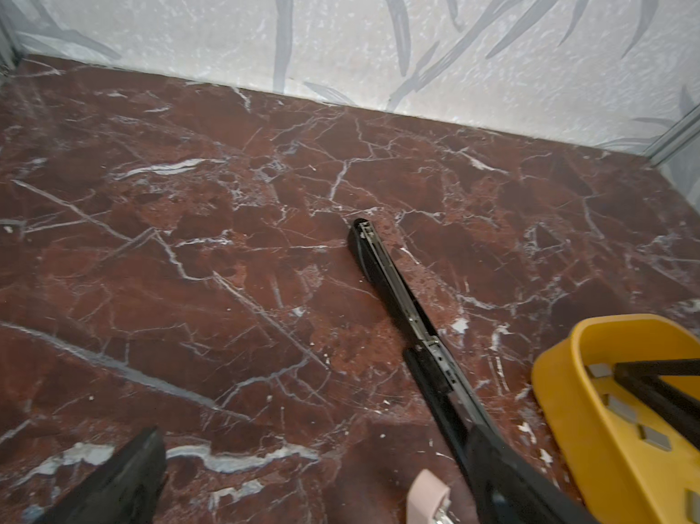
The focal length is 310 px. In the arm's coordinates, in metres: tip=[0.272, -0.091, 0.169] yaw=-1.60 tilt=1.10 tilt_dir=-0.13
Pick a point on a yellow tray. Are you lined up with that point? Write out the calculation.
Yellow tray: pixel (634, 481)
Where the gripper would land if it went straight down: (269, 480)
Error right in the image ≈ 0.245 m
Error up in the image ≈ -0.005 m
Image right, in the arm's axes = (cos(yaw), sin(yaw)) = (cos(-1.60), sin(-1.60)) = (-0.029, -1.000)
Image up, in the arm's axes = (-sin(yaw), cos(yaw)) = (1.000, -0.029)
Move = error right * image right + error up * image up = 0.245 * (-0.029, -1.000) + (-0.005) * (1.000, -0.029) = (-0.012, -0.245) m
New position = tip + move = (0.272, -0.091) + (-0.012, -0.245) = (0.260, -0.336) m
Length of the move = sqrt((-0.012)^2 + (-0.245)^2) = 0.245 m
Lined up (within 0.02 m)? 0.245 >= 0.02, so no
